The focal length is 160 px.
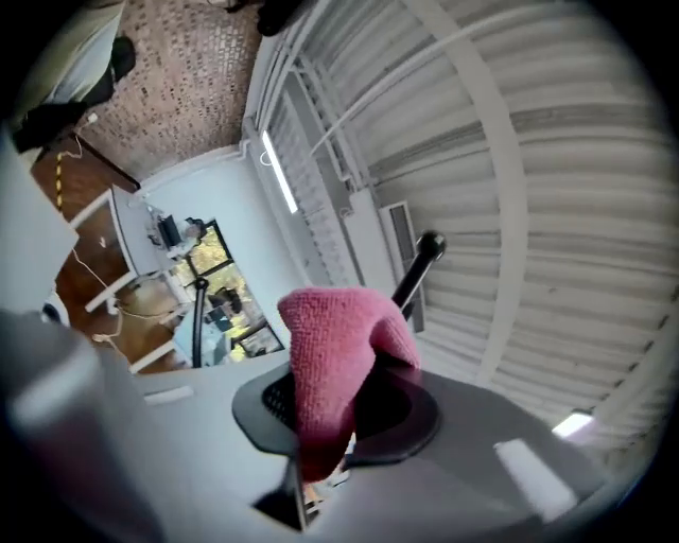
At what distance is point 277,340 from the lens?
11.921 ft

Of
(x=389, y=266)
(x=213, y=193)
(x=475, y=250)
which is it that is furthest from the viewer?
(x=213, y=193)

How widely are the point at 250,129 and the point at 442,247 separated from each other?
3505 millimetres

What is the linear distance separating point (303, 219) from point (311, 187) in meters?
0.778

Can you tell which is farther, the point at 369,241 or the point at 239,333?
the point at 239,333

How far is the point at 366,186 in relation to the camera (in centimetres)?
139.3

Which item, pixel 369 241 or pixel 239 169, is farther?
pixel 239 169

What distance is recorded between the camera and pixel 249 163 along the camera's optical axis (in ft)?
8.881

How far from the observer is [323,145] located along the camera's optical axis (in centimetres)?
164.7

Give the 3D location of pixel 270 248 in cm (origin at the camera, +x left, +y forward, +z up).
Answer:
(148.1, 321.3, 38.4)

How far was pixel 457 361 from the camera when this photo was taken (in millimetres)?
1659

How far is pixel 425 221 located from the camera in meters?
1.336

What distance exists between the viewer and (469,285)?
1.234 meters

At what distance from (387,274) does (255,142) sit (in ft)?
9.912

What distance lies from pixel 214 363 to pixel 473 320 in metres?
2.573

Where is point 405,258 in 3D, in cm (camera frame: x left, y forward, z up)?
(-57.0, 133.3, 7.5)

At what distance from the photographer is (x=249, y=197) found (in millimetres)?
2849

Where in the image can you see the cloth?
(329, 371)
